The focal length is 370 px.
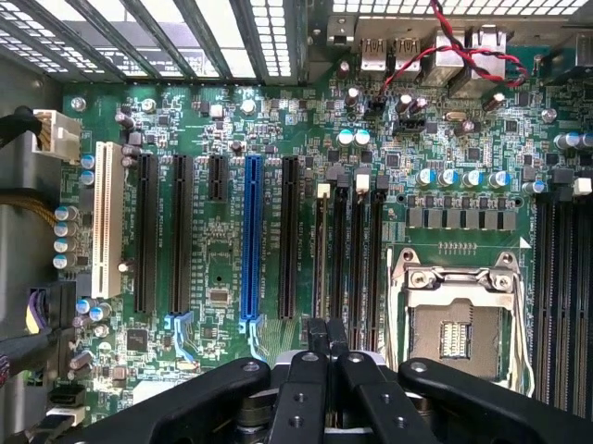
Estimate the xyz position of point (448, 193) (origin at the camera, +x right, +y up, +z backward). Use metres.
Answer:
(0.087, 0.018, -0.206)

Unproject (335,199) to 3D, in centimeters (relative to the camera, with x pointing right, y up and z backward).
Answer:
(2.2, 1.5, -20.1)

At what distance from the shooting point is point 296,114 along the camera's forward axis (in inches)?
8.23

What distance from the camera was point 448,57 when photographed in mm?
179

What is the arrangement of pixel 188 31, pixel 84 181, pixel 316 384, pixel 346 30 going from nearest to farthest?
pixel 316 384
pixel 188 31
pixel 346 30
pixel 84 181

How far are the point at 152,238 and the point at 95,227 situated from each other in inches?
1.16

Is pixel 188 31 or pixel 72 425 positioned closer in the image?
pixel 188 31

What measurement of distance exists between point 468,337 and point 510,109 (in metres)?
0.131

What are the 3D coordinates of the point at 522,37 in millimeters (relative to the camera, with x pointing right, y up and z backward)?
(116, 97, -184)

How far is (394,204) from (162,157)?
5.35 inches

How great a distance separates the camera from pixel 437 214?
201 mm

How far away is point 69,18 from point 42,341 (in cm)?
13.6

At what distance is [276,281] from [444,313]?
0.096m

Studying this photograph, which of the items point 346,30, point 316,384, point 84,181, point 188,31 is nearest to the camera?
point 316,384

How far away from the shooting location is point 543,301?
20.0cm

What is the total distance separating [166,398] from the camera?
8.6 centimetres

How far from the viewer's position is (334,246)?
0.205m

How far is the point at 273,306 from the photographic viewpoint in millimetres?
209

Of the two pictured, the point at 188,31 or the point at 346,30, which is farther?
the point at 346,30

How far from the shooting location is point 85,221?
21.0 centimetres

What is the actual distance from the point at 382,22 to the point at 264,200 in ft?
0.356

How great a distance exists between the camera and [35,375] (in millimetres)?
179

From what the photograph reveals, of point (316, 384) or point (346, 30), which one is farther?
point (346, 30)
